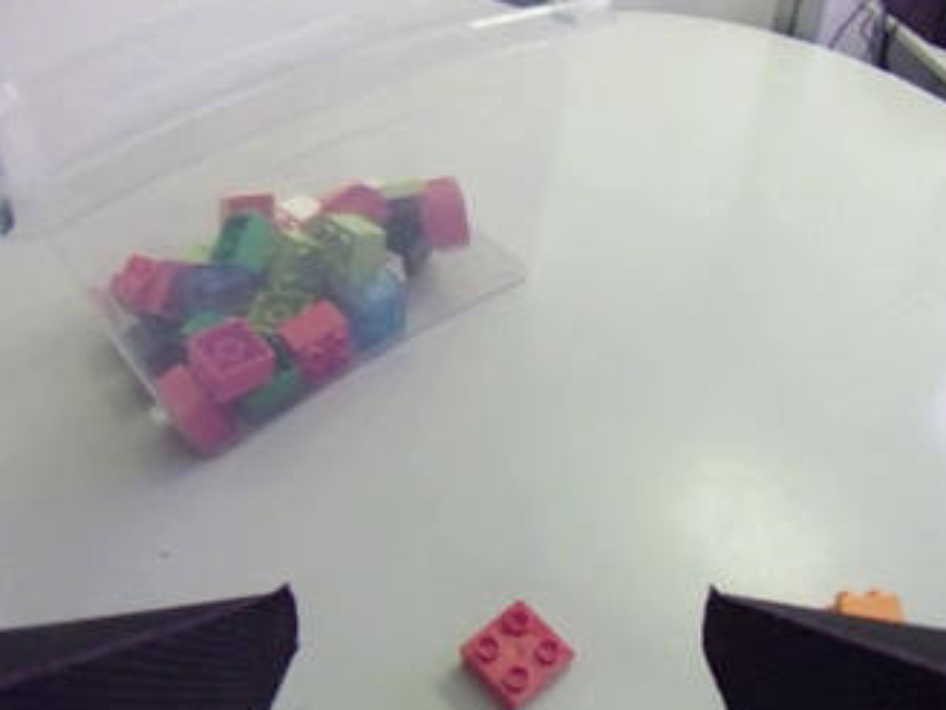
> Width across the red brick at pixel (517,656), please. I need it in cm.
3.4 cm
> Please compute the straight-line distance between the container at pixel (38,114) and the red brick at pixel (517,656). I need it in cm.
35.6 cm
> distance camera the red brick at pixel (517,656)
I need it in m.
0.236 m
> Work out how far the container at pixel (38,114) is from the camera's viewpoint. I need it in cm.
25.1 cm
